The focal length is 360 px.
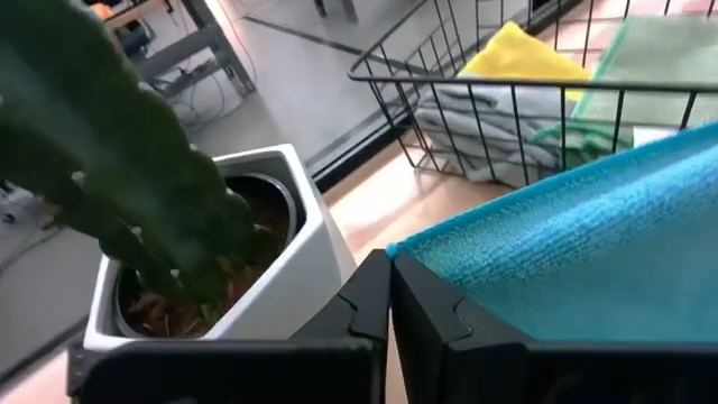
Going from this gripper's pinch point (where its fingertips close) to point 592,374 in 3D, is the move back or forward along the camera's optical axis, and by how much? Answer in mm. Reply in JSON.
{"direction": "back", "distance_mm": 74}

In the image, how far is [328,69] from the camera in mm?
2779

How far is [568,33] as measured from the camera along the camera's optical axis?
0.452 meters

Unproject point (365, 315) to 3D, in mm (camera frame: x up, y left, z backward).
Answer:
(-20, -1, -65)

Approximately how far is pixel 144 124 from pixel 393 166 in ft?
0.899

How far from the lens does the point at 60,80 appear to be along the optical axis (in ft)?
0.408

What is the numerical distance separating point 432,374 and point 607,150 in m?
0.248

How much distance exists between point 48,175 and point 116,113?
0.033 metres

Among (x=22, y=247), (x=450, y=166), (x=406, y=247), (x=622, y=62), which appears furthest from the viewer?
(x=22, y=247)

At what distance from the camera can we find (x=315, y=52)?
10.057ft

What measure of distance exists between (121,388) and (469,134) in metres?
0.313

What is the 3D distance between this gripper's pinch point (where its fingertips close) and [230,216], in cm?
10.9

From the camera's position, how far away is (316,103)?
247.3 centimetres

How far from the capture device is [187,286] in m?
0.173

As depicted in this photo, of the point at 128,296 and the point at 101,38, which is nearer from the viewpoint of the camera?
the point at 101,38

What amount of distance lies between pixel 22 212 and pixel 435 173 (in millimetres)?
3349

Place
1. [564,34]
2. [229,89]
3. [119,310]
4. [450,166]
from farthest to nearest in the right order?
[229,89] → [564,34] → [450,166] → [119,310]

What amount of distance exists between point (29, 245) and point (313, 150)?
6.106ft

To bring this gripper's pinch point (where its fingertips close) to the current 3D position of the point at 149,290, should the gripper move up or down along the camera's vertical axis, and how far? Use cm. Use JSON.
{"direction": "down", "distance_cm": 2.2}

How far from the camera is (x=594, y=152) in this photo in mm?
254

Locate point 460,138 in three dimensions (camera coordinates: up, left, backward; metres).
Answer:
(0.059, -0.088, -0.324)

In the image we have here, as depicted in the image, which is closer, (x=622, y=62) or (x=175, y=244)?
(x=175, y=244)

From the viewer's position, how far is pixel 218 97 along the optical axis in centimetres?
292.4

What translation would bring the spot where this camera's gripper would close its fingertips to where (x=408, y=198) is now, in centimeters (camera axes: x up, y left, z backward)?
(2.6, -3.5, -24.2)

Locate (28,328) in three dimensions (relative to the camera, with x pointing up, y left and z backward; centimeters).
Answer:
(-57.3, 155.1, -167.4)

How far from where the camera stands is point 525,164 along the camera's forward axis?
0.951 feet

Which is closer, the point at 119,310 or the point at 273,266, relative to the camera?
the point at 273,266
